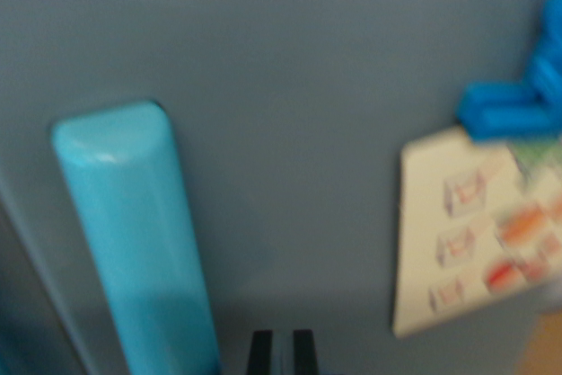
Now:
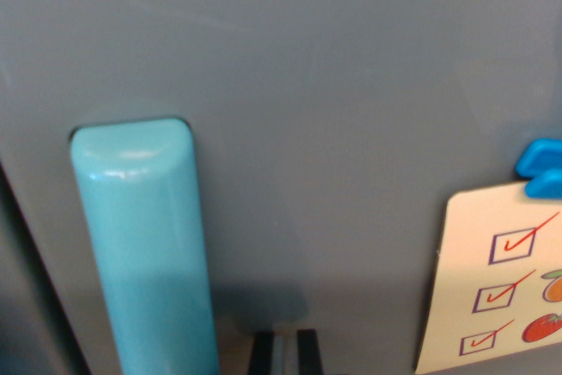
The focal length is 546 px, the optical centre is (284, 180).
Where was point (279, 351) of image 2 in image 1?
on the gripper
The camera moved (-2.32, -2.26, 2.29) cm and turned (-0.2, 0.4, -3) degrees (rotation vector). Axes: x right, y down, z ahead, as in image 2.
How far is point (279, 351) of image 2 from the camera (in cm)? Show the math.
Match in image 1: it moves with the camera, so can't triangulate
Depth ≈ 13.7 cm
